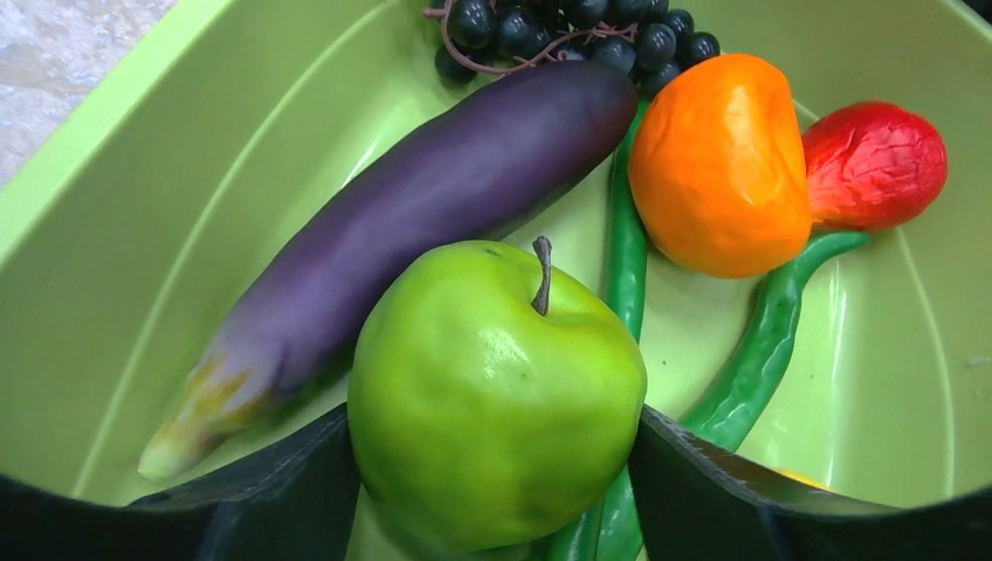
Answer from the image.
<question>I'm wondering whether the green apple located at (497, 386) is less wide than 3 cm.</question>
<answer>No</answer>
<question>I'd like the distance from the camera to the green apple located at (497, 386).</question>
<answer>The green apple located at (497, 386) sits 9.7 cm from the camera.</answer>
